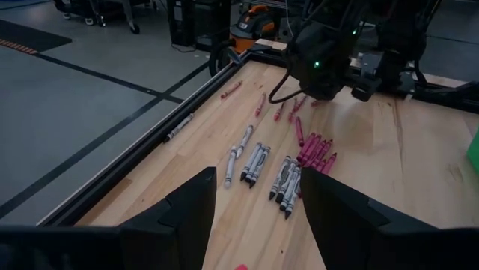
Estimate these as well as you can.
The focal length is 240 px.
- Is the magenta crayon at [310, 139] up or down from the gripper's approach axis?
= down
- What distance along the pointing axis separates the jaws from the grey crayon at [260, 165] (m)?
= 0.248
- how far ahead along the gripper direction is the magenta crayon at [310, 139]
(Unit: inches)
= 12.2
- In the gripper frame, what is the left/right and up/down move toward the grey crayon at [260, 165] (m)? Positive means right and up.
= (0.019, -0.116)
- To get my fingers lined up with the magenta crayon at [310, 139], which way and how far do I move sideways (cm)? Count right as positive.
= 11.2
